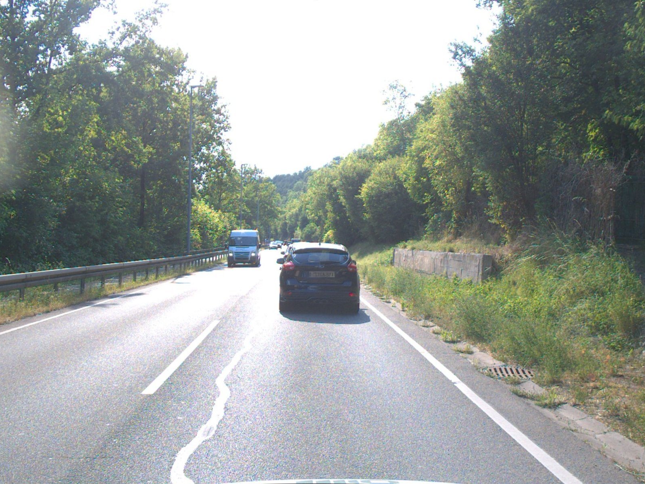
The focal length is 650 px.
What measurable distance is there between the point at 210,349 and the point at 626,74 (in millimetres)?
9995

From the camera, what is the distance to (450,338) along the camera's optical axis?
35.2 ft

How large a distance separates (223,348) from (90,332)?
2920 mm

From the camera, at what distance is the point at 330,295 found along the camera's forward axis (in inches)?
534

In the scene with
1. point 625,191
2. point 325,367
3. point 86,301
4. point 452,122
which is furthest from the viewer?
point 452,122

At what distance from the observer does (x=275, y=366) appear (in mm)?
7911

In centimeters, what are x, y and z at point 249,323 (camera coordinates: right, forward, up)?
(-135, 1201, -143)

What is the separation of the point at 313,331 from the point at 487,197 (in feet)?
49.0

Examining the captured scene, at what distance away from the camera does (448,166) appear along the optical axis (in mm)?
26367

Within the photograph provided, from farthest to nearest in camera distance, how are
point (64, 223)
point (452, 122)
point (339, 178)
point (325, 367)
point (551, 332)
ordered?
point (339, 178)
point (64, 223)
point (452, 122)
point (551, 332)
point (325, 367)

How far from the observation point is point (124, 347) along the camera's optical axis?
9328 mm

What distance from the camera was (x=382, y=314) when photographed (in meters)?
13.8

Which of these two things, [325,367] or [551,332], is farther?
[551,332]

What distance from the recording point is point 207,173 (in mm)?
54610

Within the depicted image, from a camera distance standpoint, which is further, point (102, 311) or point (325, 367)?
point (102, 311)

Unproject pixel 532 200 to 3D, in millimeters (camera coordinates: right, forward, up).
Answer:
(5519, 17156, 1038)

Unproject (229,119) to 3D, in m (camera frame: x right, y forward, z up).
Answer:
(-8.14, 56.77, 10.21)

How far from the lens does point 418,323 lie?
12298 millimetres

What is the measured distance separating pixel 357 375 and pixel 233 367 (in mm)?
1519

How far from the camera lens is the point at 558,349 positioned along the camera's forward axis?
8804mm

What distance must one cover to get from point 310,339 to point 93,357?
3.24 m

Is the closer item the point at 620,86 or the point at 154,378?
the point at 154,378

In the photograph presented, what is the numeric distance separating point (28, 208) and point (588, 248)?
1942 centimetres
